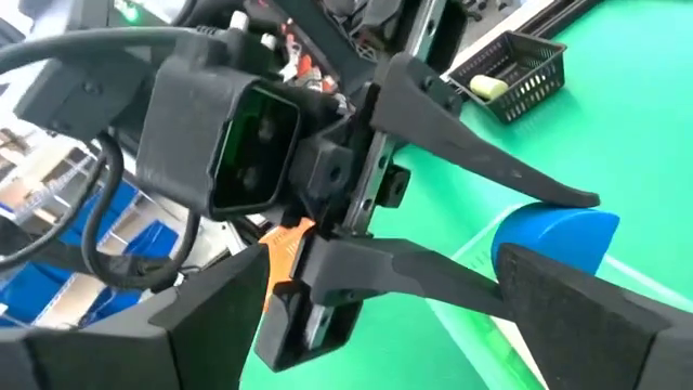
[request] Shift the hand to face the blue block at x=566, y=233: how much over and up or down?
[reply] 5.2 centimetres to the right, 1.1 centimetres up
